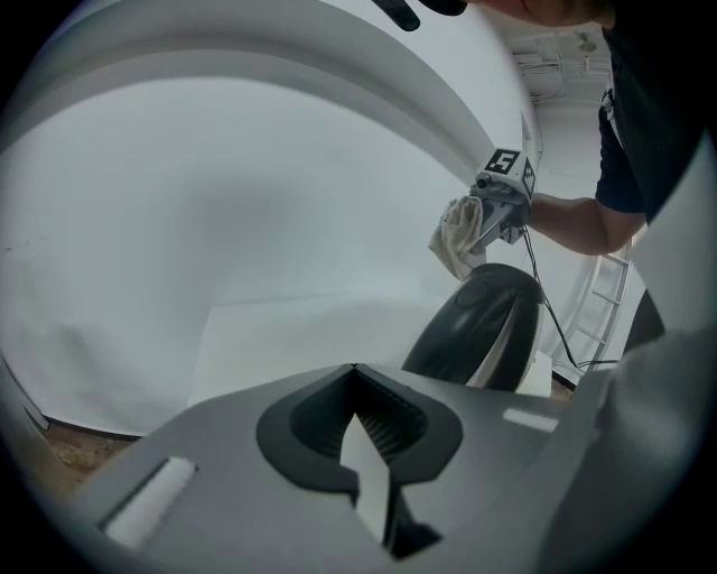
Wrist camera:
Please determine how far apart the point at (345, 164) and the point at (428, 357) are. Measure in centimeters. around 46 cm
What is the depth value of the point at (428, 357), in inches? around 5 in
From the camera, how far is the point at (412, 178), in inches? around 20 in
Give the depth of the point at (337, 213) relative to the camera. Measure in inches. around 17 in
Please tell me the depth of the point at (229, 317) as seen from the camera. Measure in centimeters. around 33 cm
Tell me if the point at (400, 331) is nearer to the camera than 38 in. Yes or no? yes
